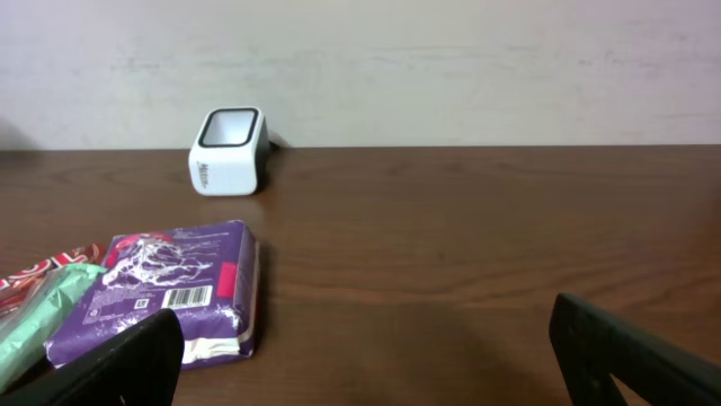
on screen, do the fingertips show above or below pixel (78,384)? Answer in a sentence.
In the image, the fingertips are above pixel (78,384).
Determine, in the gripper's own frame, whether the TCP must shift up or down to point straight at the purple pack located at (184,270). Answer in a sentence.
It's down.
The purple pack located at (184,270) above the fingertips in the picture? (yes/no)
Yes.
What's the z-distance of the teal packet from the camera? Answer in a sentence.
It's 27.7 cm away.
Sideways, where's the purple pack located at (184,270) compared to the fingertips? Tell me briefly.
13.4 cm to the left, roughly.
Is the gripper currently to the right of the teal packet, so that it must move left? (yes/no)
yes
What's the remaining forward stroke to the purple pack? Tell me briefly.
Approximately 16.0 cm.
